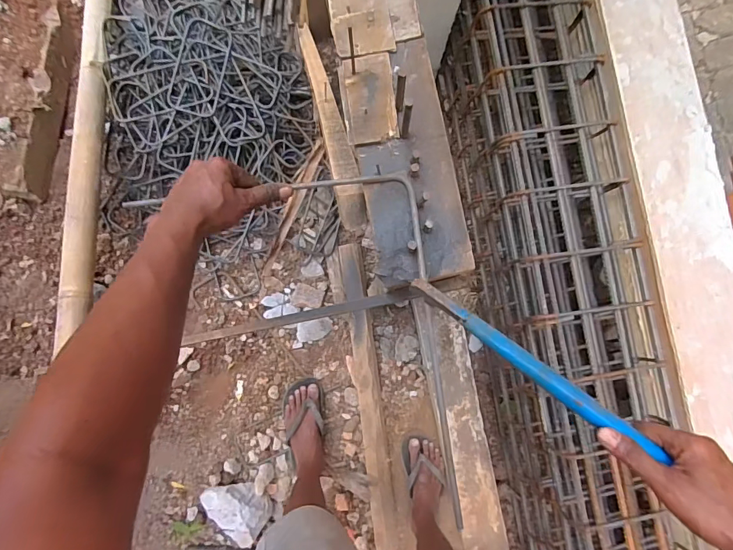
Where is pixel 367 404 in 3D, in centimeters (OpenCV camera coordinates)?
(0.2, 38.6, 126.5)

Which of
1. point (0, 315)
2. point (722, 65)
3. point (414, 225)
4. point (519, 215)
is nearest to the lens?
point (414, 225)

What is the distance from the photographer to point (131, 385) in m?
0.297

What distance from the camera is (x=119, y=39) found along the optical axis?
1279 mm

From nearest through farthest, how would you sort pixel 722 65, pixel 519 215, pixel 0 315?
pixel 519 215, pixel 0 315, pixel 722 65

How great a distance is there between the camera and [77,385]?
0.263m

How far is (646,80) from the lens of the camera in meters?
0.967

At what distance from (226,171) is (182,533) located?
3.601 ft

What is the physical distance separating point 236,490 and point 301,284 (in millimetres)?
596

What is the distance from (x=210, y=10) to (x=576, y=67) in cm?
103.0

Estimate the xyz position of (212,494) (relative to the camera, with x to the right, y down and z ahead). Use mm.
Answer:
(-410, 587, 1135)

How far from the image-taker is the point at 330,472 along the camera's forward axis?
1.262 metres

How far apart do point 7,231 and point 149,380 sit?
3.697ft

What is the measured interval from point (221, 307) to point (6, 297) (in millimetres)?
528

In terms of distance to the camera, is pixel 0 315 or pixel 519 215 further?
pixel 0 315

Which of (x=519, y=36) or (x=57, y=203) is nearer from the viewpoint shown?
(x=519, y=36)

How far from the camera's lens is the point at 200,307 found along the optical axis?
1261 mm

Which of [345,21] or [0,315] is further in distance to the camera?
[0,315]

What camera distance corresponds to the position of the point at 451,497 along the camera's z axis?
126.4cm

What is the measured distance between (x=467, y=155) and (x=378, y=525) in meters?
1.090

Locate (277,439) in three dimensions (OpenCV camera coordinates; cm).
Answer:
(-26.4, 48.8, 126.2)

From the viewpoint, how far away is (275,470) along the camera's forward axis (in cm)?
125.9

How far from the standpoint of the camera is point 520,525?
121.0cm
